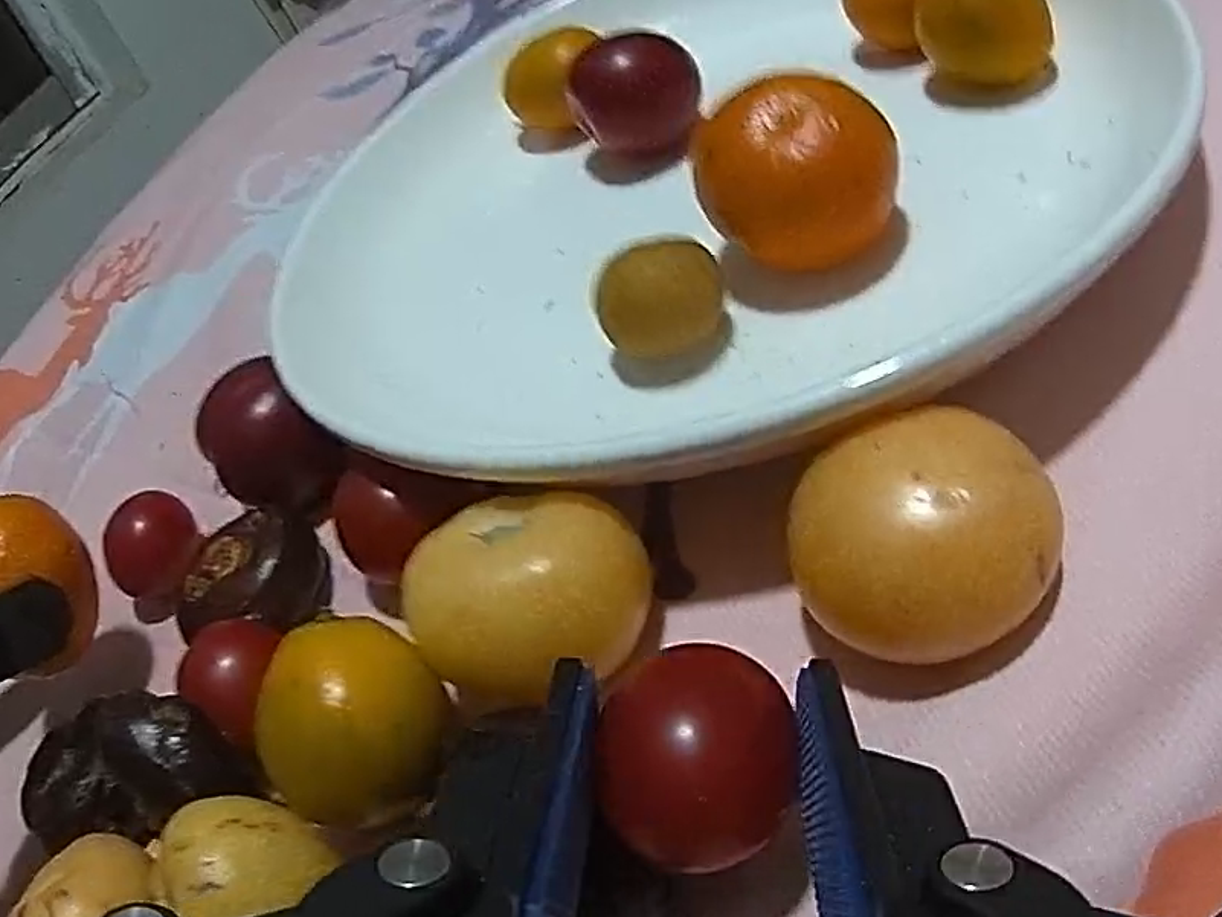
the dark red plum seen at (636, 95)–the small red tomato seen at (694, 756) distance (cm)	19.4
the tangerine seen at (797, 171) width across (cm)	4.4
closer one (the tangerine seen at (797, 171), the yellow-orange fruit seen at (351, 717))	yellow-orange fruit
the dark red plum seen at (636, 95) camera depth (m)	0.250
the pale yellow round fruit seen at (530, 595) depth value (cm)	14.7
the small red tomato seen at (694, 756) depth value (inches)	4.5
